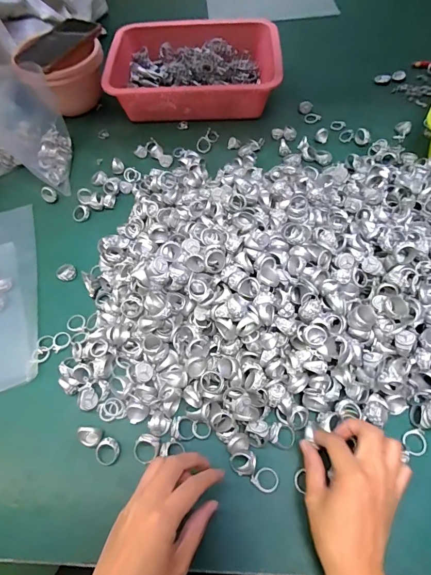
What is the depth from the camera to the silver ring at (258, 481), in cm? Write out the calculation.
Edges: (257, 471), (275, 490)
Physical span across the view ≈ 2.6 cm
Span in the image = √((275 - 257)² + (490 - 471)²) = 26 px
Focal length ≈ 370 px
Depth = focal length × physical span / span in the image = 370 × 2.6 / 26 = 37.0 cm
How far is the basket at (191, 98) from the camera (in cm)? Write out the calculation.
Edges: (102, 72), (282, 68)
Physical span across the view ≈ 33.4 cm
Span in the image = √((282 - 102)² + (72 - 68)²) = 180 px
Depth = focal length × physical span / span in the image = 370 × 33.4 / 180 = 68.7 cm
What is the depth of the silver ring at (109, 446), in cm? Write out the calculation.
Edges: (107, 436), (107, 466)
Physical span across the view ≈ 3.1 cm
Span in the image = 466 - 436 = 30 px
Depth = focal length × physical span / span in the image = 370 × 3.1 / 30 = 38.2 cm
